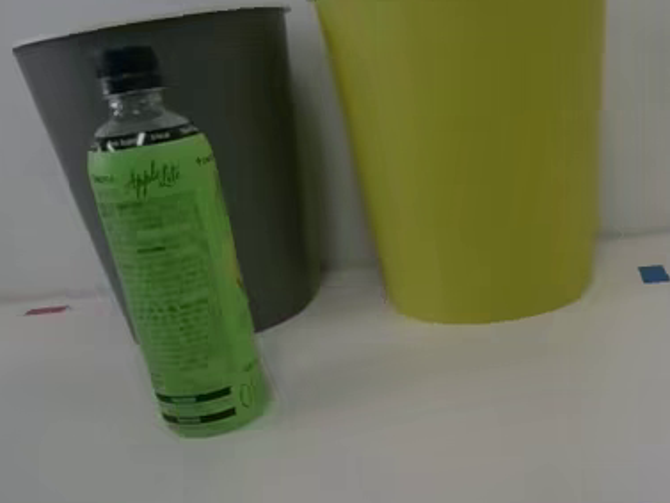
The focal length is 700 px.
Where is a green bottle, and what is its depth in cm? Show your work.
Pixel: (159, 194)
Opposite edges: (120, 49), (221, 432)
Span in the image = sqrt((221 - 120)^2 + (432 - 49)^2) = 396 px
Physical span: about 20.4 cm
Depth = focal length * physical span / span in the image = 700 * 20.4 / 396 = 36.1 cm
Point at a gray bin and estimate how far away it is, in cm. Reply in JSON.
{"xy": [239, 79], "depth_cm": 46.8}
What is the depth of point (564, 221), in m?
0.470
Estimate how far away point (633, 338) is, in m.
0.430
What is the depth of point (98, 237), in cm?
50.6
